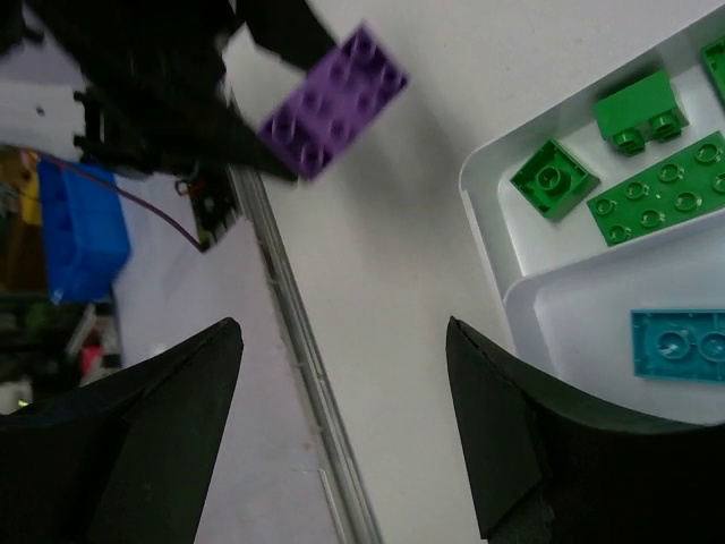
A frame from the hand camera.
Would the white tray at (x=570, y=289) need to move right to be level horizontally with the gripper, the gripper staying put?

Nope

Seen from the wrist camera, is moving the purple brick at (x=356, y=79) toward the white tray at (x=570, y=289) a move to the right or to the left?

Right

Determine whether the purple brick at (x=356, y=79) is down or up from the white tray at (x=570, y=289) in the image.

Up

